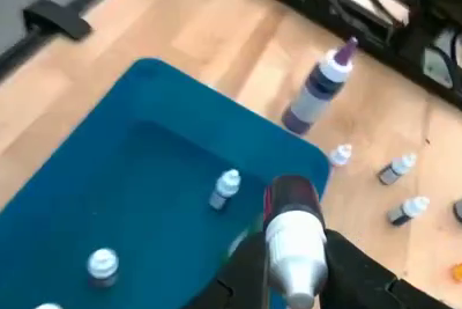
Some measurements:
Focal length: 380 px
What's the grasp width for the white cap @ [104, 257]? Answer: 18 millimeters
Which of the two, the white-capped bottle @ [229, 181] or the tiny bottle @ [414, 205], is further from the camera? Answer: The tiny bottle
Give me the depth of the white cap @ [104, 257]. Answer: 240 millimeters
